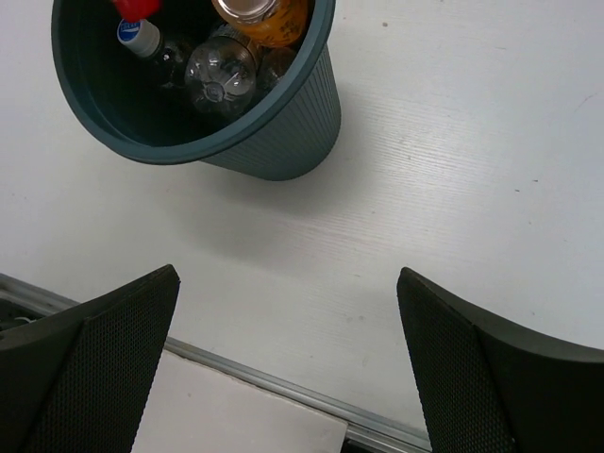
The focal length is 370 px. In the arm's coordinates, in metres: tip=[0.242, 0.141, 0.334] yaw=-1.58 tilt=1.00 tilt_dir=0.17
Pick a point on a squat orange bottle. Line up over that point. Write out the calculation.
Squat orange bottle: pixel (274, 23)
Going straight down, the gripper lands at: (368, 268)
Error right in the image ≈ -0.049 m
Error up in the image ≈ 0.192 m
Image right, in the arm's axes = (cos(yaw), sin(yaw)) = (cos(-1.58), sin(-1.58)) = (-0.009, -1.000)
Image up, in the arm's axes = (-sin(yaw), cos(yaw)) = (1.000, -0.009)
Move = error right * image right + error up * image up = -0.049 * (-0.009, -1.000) + 0.192 * (1.000, -0.009) = (0.192, 0.047) m
New position = tip + move = (0.242, 0.141) + (0.192, 0.047) = (0.434, 0.188) m
Distance to move = sqrt(0.192^2 + 0.047^2) = 0.198 m
Lined up to begin with (within 0.02 m)? 0.198 >= 0.02, so no
